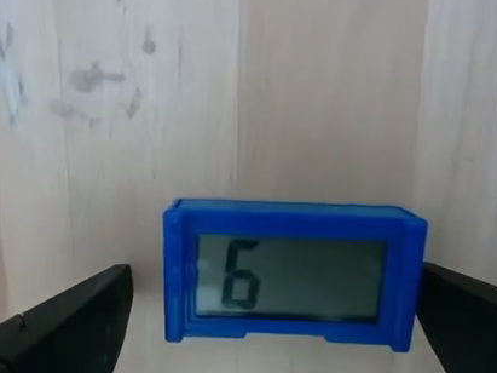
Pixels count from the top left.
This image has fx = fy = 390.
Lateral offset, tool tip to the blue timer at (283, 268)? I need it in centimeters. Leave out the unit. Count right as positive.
0.2
